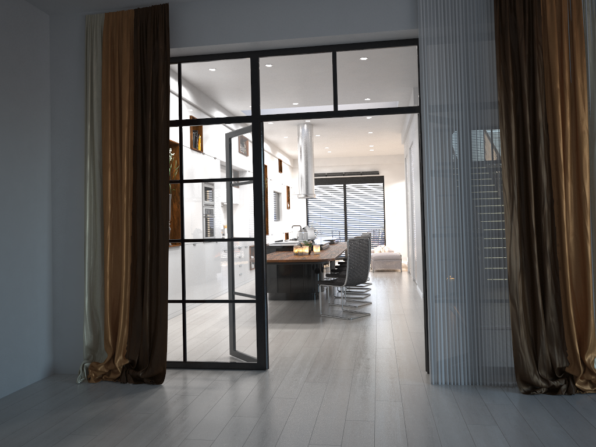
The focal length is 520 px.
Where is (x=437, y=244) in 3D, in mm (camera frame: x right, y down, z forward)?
(1052, 262, 3895)

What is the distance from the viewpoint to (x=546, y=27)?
12.4ft

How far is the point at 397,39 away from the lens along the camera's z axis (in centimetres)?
421

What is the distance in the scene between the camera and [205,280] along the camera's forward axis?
4.43 metres

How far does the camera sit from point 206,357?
441 cm

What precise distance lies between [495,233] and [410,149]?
6964mm

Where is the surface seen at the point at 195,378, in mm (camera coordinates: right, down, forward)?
(-819, 1352, 4138)

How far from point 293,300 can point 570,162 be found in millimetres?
5276

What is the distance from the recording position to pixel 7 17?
3.95 meters

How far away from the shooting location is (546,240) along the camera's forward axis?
12.1 feet

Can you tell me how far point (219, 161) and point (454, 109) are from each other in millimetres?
1968

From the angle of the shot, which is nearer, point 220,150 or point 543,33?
point 543,33

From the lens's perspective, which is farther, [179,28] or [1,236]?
[179,28]

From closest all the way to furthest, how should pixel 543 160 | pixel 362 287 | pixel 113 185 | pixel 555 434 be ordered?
pixel 555 434, pixel 543 160, pixel 113 185, pixel 362 287

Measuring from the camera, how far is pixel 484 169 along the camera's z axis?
3832 mm

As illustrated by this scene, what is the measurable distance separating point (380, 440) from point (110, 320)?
7.82 feet

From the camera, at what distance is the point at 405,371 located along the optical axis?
419 centimetres

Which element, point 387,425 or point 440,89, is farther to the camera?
point 440,89

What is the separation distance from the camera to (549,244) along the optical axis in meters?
3.69

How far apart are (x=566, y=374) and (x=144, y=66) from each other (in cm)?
398

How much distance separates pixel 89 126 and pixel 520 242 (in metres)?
3.50

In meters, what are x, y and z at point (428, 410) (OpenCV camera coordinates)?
(0.84, 1.29, 3.32)

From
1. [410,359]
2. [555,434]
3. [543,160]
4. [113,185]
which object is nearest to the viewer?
[555,434]
